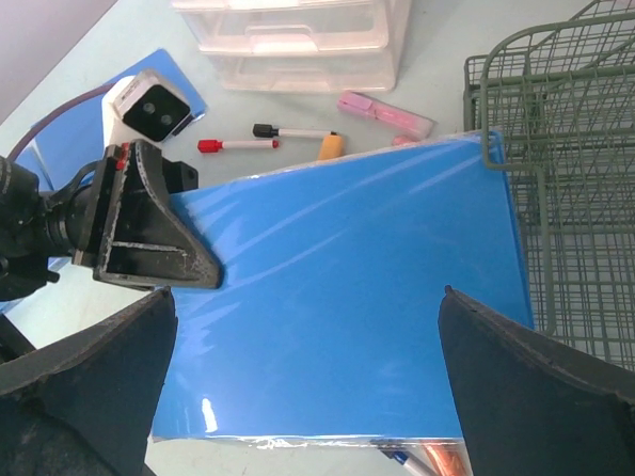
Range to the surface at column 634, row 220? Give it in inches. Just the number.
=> 17
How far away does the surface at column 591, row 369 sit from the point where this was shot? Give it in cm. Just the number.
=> 8
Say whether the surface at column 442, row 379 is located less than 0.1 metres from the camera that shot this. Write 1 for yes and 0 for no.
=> 0
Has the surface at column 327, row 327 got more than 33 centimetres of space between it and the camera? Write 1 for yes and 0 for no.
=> 0
